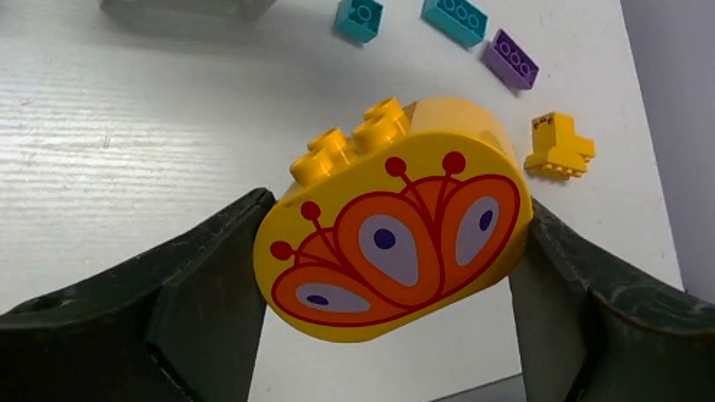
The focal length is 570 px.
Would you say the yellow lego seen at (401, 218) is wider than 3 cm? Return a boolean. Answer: true
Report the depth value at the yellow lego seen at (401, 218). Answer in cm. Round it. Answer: 12 cm
